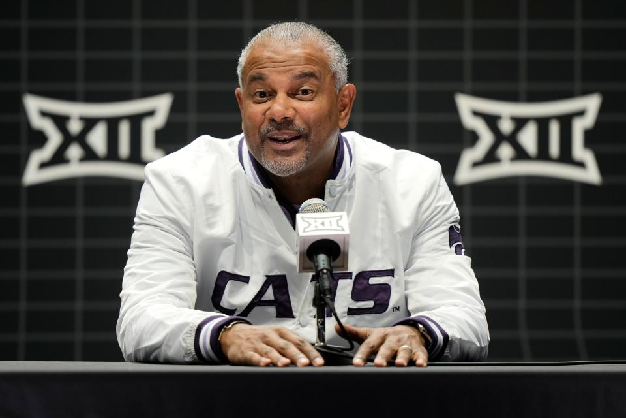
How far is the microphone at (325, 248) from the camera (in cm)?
826.2
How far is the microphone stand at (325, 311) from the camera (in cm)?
824.9
